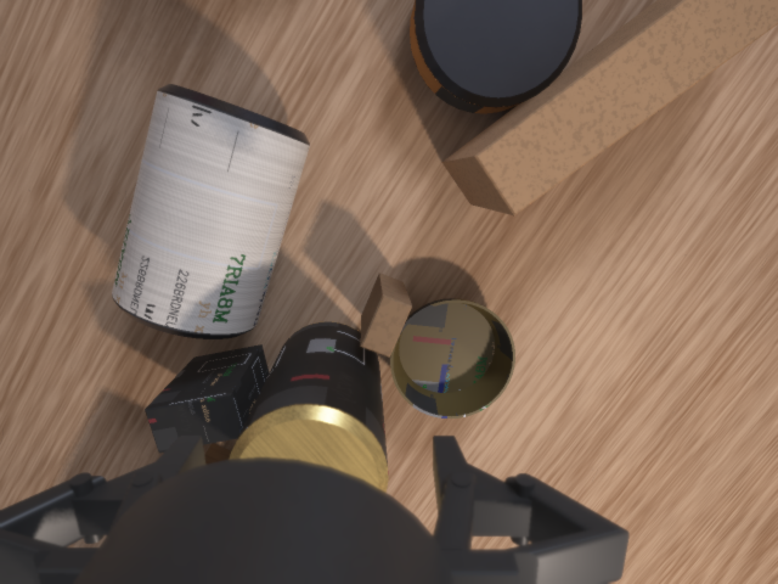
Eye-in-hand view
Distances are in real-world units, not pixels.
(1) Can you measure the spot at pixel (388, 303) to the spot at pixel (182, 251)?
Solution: 9.9 centimetres
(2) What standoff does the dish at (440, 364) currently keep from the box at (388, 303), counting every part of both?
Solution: 0.4 centimetres
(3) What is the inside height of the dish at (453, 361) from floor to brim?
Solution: 2.2 centimetres
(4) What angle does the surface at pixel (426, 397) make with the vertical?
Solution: 15°
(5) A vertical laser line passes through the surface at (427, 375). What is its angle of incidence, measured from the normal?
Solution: 0°
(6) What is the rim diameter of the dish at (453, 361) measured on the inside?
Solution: 7.1 centimetres
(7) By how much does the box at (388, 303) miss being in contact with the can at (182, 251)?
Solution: 5.6 centimetres
